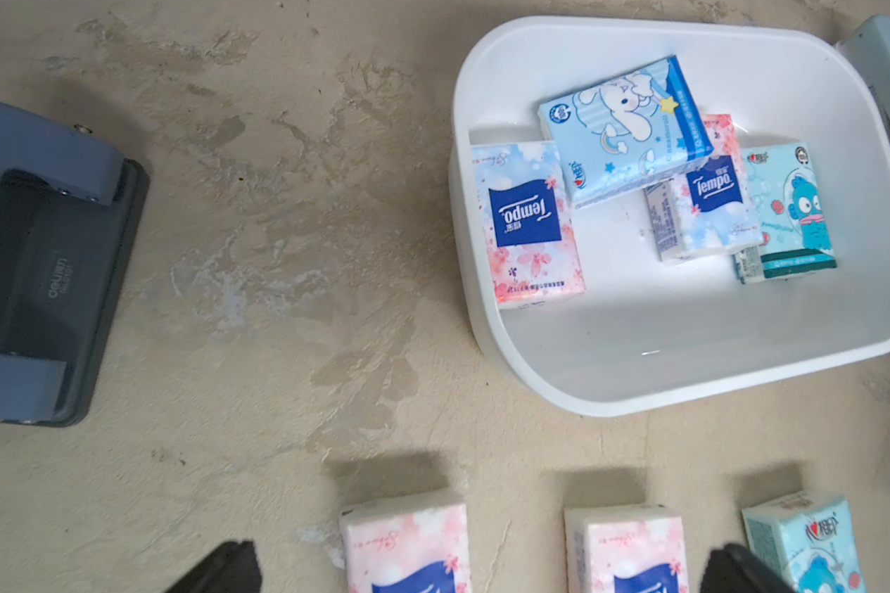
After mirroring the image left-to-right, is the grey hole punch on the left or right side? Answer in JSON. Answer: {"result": "right"}
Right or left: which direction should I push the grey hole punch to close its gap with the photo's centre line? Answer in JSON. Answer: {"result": "right"}
